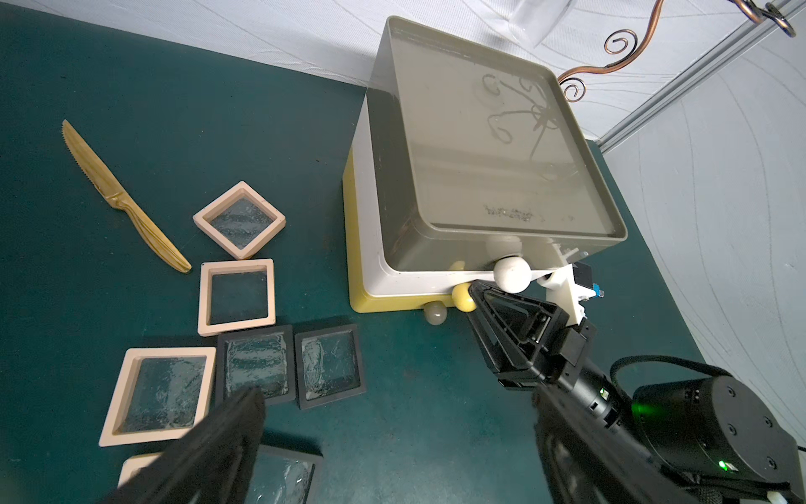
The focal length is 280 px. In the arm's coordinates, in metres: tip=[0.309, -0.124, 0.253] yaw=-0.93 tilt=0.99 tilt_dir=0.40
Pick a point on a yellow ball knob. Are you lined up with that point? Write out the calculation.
Yellow ball knob: at (460, 297)
Going straight down, the gripper lands at: (322, 404)
Offset right in the image ≈ 0.108 m
Offset up in the image ≈ 0.085 m
Image right, in the arm's axes = (cos(yaw), sin(yaw)) = (cos(-0.93), sin(-0.93)) = (0.598, -0.802)
Image up, in the arm's axes = (-sin(yaw), cos(yaw)) = (0.802, 0.598)
Move = offset right × image right + offset up × image up = 0.108 × (0.598, -0.802) + 0.085 × (0.802, 0.598) = (0.133, -0.036) m
Goal = tip + move = (0.309, -0.124) + (0.133, -0.036) = (0.442, -0.160) m
Length of the move = √(0.133² + (-0.036)²) = 0.138 m
Lined up (within 0.02 m)? 0.138 ≥ 0.02, so no
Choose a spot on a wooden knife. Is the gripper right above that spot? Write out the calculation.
Wooden knife: at (126, 200)
Going straight down, the gripper lands at: (322, 404)
Offset right in the image ≈ -0.229 m
Offset up in the image ≈ 0.185 m
Image right, in the arm's axes = (cos(yaw), sin(yaw)) = (cos(-0.93), sin(-0.93)) = (0.598, -0.802)
Image up, in the arm's axes = (-sin(yaw), cos(yaw)) = (0.802, 0.598)
Move = offset right × image right + offset up × image up = -0.229 × (0.598, -0.802) + 0.185 × (0.802, 0.598) = (0.011, 0.294) m
Goal = tip + move = (0.309, -0.124) + (0.011, 0.294) = (0.320, 0.170) m
Length of the move = √(0.011² + 0.294²) = 0.294 m
Lined up (within 0.02 m)? 0.294 ≥ 0.02, so no
